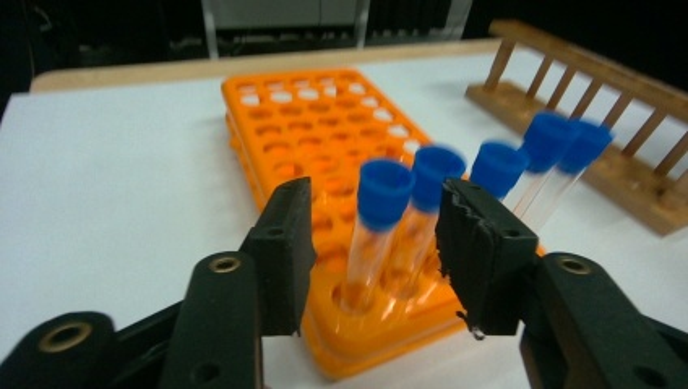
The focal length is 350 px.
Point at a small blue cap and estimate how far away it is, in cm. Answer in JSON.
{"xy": [438, 162], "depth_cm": 9.9}
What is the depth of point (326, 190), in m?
0.204
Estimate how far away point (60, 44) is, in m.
1.425
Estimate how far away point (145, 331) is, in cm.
6.2
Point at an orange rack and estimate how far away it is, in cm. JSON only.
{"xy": [313, 122], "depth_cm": 25.1}
